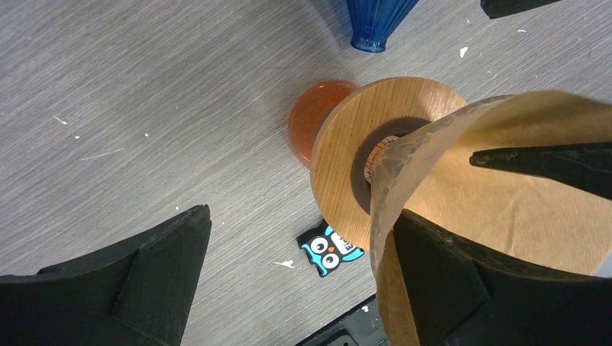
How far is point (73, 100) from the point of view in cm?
25.6

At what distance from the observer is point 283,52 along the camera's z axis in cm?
27.5

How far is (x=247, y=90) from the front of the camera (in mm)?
278

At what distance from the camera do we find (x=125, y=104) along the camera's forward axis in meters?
0.264

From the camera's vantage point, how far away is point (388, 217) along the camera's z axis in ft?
0.317

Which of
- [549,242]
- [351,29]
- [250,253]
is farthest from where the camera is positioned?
[250,253]

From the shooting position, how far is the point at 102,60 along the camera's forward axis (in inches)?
9.89

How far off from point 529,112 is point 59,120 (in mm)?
322

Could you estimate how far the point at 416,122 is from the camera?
164 millimetres

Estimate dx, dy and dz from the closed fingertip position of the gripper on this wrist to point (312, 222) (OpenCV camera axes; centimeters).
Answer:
(0.9, 3.2, 17.9)

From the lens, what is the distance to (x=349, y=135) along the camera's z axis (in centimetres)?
15.9

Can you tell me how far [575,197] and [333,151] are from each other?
0.341 feet

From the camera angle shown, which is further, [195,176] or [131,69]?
[195,176]

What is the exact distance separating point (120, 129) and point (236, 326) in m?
0.241

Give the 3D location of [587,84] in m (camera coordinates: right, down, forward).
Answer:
(0.311, -0.100, 0.340)

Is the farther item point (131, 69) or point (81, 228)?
point (81, 228)

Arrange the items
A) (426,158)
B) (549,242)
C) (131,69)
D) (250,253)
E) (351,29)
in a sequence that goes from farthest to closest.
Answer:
(250,253), (351,29), (131,69), (549,242), (426,158)

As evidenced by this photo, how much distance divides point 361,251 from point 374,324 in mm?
120

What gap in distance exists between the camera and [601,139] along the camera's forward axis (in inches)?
3.98

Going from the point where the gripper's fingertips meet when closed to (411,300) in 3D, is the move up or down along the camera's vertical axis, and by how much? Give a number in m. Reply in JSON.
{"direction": "down", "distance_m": 0.030}

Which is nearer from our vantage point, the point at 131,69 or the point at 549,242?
the point at 549,242

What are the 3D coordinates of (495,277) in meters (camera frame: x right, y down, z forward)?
(0.043, 0.023, 0.070)

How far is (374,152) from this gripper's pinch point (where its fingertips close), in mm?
51

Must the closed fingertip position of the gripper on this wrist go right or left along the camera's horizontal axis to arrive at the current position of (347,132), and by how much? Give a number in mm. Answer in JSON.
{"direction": "right", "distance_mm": 24}

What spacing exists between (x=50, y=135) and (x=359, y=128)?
10.36 inches

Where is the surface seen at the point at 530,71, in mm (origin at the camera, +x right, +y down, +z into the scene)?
(236, -108, 323)

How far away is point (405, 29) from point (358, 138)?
184 millimetres
